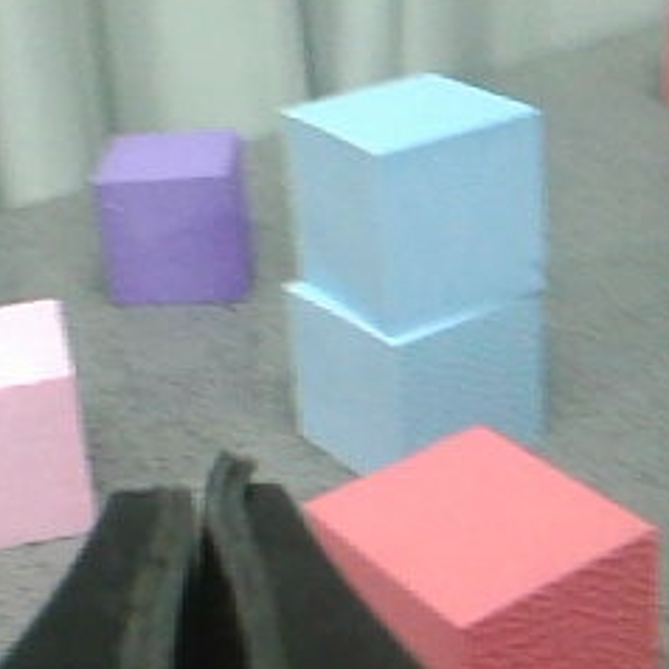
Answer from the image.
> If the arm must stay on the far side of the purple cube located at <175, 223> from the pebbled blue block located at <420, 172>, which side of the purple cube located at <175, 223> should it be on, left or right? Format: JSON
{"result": "left"}
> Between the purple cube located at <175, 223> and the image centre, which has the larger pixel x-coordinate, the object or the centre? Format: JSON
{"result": "the centre"}
